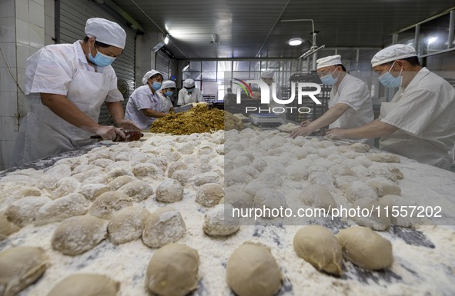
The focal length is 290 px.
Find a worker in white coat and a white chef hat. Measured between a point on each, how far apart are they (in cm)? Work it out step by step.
Worker in white coat: pixel (71, 93), depth ≈ 160.4 cm
White chef hat: pixel (393, 54), depth ≈ 158.3 cm
Difference in the image plane ≈ 179.3 cm
Depth difference = 160.4 − 158.3 = 2.1 cm
Straight-line distance = √(difference in the image plane² + depth difference²) = √(179.3² + 2.1²) = 179.3 cm
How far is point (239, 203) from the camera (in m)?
0.75
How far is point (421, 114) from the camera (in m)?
1.43
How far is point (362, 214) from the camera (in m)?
0.73
